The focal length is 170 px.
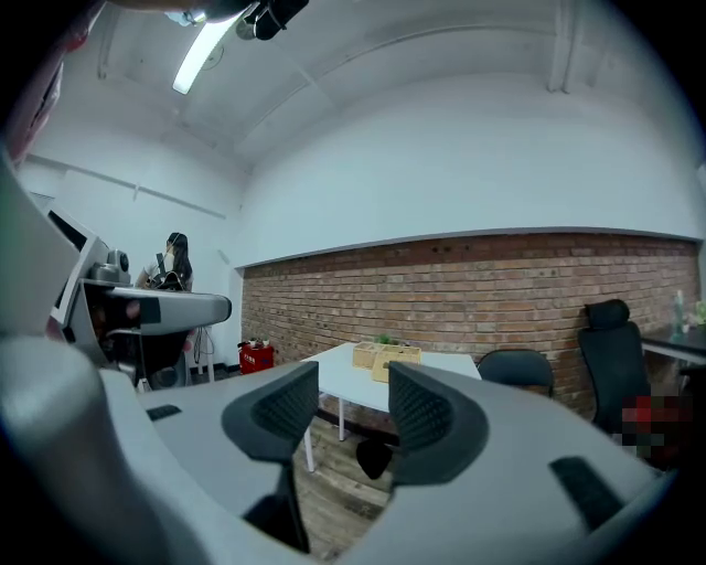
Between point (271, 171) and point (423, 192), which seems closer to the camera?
point (423, 192)

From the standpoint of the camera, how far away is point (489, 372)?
65.3 cm

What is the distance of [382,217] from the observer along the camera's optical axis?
987mm

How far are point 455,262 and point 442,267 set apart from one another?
0.079 meters

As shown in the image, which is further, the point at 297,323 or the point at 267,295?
the point at 267,295

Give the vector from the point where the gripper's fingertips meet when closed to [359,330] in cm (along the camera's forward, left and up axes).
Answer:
(102.3, -4.5, -29.6)

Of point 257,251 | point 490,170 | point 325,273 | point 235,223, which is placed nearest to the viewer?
point 490,170

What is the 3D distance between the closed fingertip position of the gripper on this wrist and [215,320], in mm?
115

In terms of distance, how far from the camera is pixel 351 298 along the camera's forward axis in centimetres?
119.1

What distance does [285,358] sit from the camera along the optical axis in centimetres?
145.0

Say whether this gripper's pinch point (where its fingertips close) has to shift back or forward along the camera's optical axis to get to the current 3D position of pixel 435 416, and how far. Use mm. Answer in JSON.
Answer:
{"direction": "back", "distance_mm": 54}

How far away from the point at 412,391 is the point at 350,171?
1408mm

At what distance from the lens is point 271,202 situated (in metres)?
1.631

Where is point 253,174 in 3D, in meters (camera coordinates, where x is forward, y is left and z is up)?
(2.073, 1.541, 1.621)

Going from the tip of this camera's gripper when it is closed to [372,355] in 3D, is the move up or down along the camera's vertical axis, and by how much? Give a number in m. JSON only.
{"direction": "down", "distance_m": 0.276}

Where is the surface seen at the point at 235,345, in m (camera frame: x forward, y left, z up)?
(1.873, 1.583, -0.879)

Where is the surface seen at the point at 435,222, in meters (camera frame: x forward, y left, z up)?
(0.832, -0.447, 0.319)

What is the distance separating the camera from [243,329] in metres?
1.899

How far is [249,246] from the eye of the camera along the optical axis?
5.700ft

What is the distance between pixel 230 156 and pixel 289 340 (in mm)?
2794

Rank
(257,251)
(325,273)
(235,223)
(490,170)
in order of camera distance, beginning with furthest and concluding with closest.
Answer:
(235,223), (257,251), (325,273), (490,170)

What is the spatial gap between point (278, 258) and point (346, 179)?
91.5 centimetres

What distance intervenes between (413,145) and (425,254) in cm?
77.4

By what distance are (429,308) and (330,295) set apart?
0.726 m

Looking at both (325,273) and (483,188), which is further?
(325,273)

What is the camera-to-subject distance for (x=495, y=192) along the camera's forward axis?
0.675m

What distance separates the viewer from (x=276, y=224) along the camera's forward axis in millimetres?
1521
